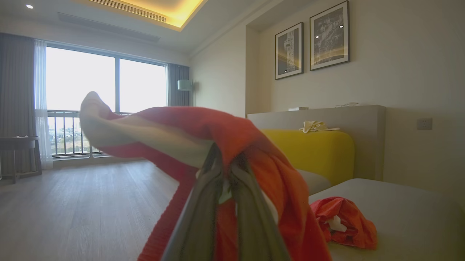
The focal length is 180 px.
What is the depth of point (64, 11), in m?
2.42
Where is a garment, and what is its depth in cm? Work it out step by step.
Location: (333, 207)
Edge pixels: (340, 243), (348, 199)
Size in pixels = √((348 - 340)² + (243 - 199)²) = 45 px
Real size ≈ 12.4 cm
Depth = focal length · real size / size in pixels = 180 · 12.4 / 45 = 49.6 cm
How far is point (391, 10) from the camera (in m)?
1.46
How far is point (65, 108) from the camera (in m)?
2.79
